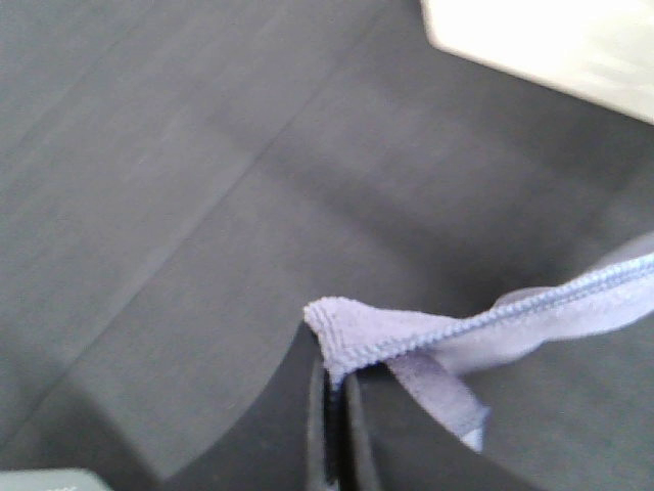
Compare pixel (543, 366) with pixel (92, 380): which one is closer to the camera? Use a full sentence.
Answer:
The nearer to the camera, of pixel (543, 366) and pixel (92, 380), is pixel (543, 366).
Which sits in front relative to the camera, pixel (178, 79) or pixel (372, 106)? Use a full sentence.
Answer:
Pixel (178, 79) and pixel (372, 106) differ in depth, and the closer of them is pixel (372, 106).
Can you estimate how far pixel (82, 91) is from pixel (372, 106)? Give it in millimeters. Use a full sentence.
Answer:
Pixel (372, 106) and pixel (82, 91) sit about 409 mm from each other.
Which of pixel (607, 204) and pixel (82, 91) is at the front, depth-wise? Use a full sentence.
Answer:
Between pixel (82, 91) and pixel (607, 204), the nearer to the camera turns out to be pixel (607, 204).
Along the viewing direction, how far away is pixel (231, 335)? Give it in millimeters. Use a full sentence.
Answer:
The distance from the camera to pixel (231, 335) is 523 mm.
